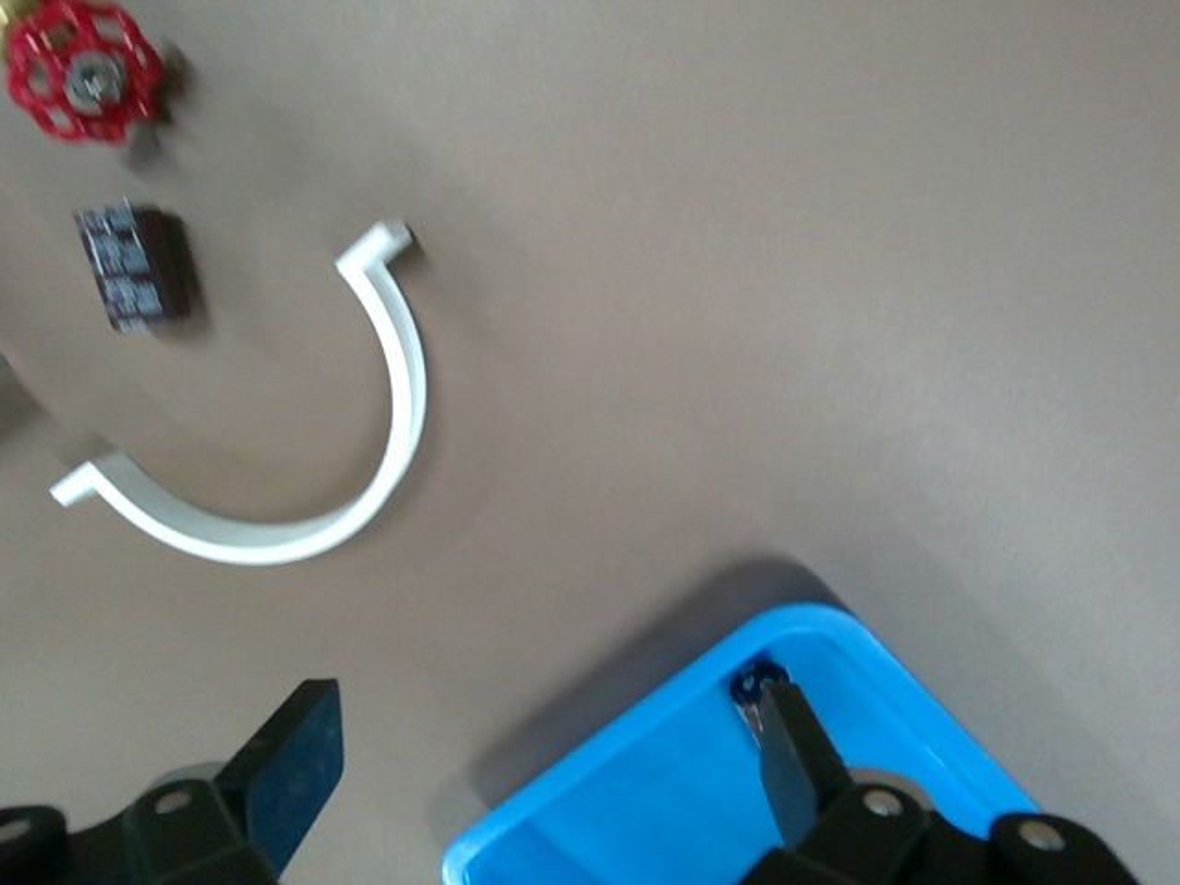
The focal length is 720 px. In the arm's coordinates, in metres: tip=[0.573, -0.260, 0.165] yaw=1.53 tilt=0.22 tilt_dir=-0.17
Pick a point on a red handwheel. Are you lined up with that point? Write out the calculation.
Red handwheel: at (83, 69)
Going straight down, the gripper lands at: (583, 473)
Error right in the image ≈ -0.169 m
Error up in the image ≈ 0.163 m
Image right, in the arm's axes = (cos(yaw), sin(yaw)) = (cos(1.53), sin(1.53)) = (0.041, 0.999)
Image up, in the arm's axes = (-sin(yaw), cos(yaw)) = (-0.999, 0.041)
Move = error right × image right + error up × image up = -0.169 × (0.041, 0.999) + 0.163 × (-0.999, 0.041) = (-0.170, -0.162) m
Target = tip + move = (0.573, -0.260) + (-0.170, -0.162) = (0.403, -0.422) m
Length of the move = √((-0.170)² + (-0.162)²) = 0.235 m
Lined up (within 0.02 m)? 0.235 ≥ 0.02, so no
